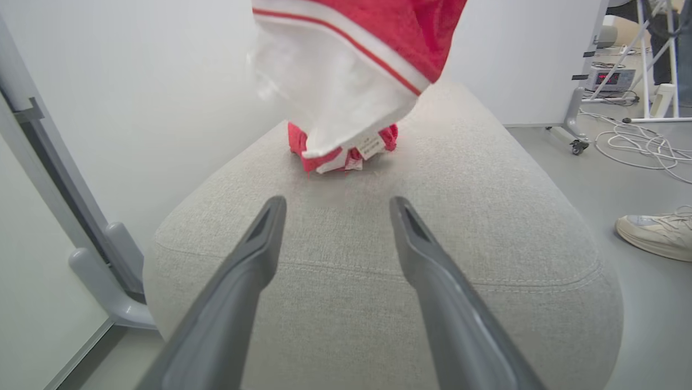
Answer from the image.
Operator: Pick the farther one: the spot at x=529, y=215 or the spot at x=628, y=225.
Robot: spot at x=628, y=225
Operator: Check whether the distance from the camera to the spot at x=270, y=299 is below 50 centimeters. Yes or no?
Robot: Yes
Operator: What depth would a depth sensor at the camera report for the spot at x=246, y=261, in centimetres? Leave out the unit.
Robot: 7.7
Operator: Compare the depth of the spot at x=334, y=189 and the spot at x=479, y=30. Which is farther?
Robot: spot at x=479, y=30
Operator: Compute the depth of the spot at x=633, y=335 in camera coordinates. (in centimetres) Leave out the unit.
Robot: 47.9
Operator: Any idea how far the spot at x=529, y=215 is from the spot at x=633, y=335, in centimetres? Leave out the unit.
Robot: 47.2
